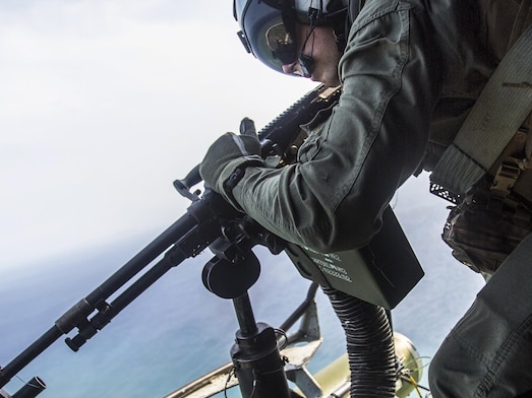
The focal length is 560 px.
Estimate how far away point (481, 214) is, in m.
0.960
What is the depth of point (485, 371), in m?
0.766
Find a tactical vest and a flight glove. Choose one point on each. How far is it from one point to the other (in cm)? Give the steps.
Tactical vest: at (501, 21), depth ≈ 81.3 cm
Flight glove: at (231, 159), depth ≈ 102.0 cm
Gap in the image plane ≈ 45.4 cm
Depth gap = 102.0 - 81.3 = 20.7 cm
Distance = sqrt(gap in the image plane^2 + depth gap^2) = sqrt(45.4^2 + 20.7^2) = 49.9 cm
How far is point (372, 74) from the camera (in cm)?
79.7
